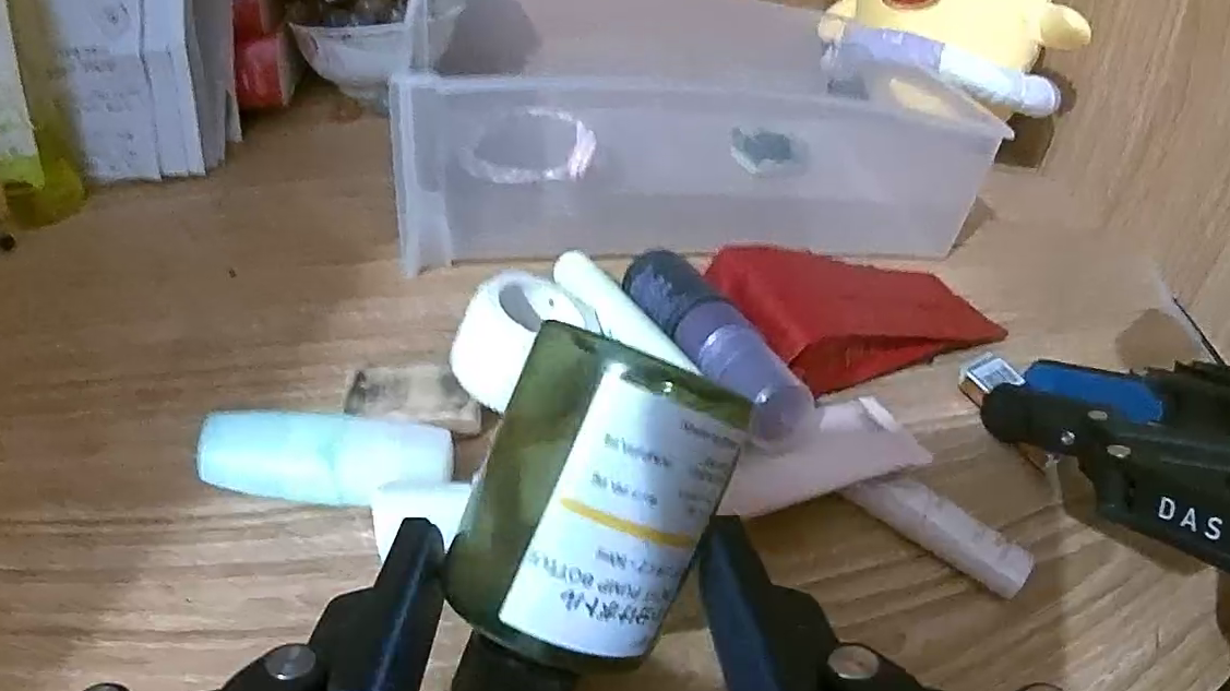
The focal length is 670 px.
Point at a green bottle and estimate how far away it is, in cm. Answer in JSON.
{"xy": [613, 454], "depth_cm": 9.0}
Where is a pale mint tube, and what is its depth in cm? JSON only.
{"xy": [329, 460], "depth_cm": 16.3}
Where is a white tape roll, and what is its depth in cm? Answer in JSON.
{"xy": [504, 317], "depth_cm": 17.8}
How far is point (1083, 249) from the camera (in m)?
0.322
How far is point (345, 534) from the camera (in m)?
0.163
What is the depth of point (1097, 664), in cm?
13.8
